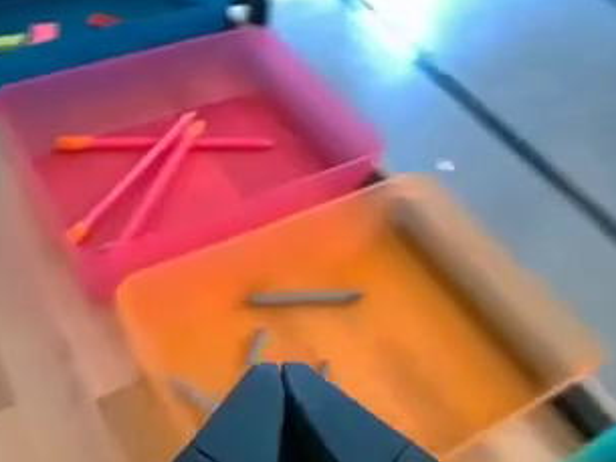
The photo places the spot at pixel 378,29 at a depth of 2.467 meters.
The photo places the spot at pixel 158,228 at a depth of 0.512 meters.
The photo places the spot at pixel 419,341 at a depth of 0.488 meters.
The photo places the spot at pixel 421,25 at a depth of 2.542 meters.
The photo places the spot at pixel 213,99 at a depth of 0.628 meters.
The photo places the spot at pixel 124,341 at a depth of 0.437 meters.
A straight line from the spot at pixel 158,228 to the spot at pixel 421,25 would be 2.228 meters long.
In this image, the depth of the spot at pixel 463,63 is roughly 2.411 meters.
